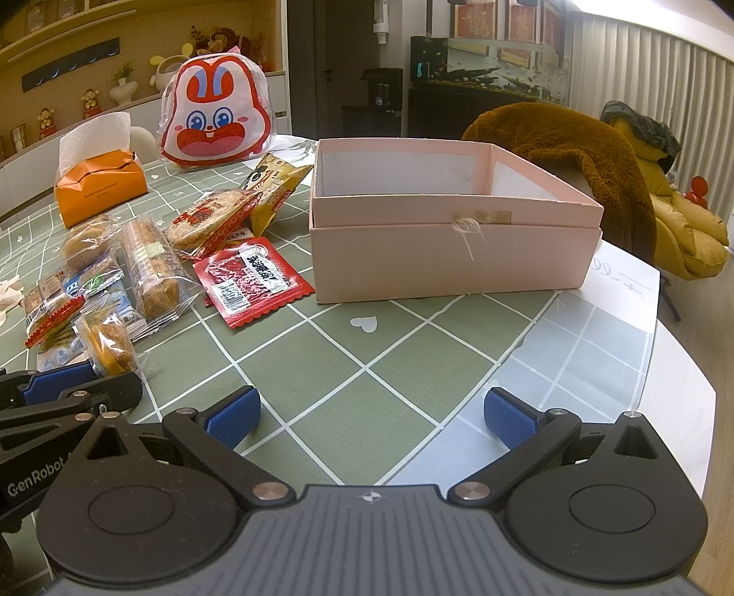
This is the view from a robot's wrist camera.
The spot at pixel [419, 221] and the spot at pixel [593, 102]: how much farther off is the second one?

It's 283.8 cm deeper.

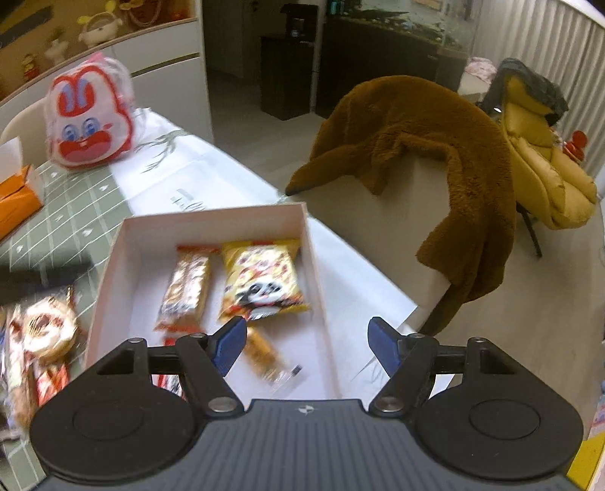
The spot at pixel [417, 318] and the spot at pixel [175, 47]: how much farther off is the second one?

It's 38.3 cm deeper.

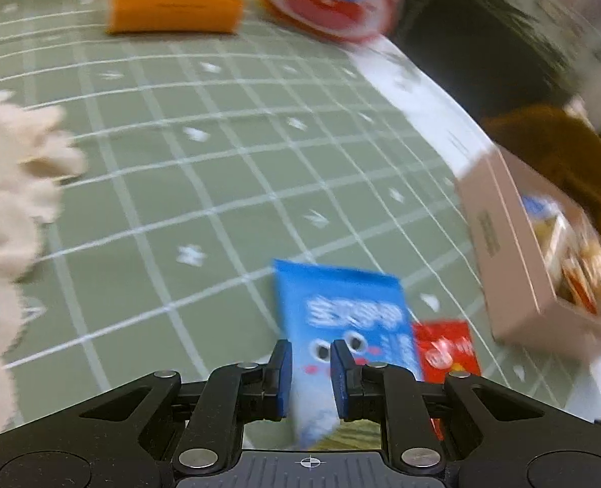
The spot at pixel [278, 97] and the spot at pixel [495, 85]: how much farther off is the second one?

It's 142.2 cm deeper.

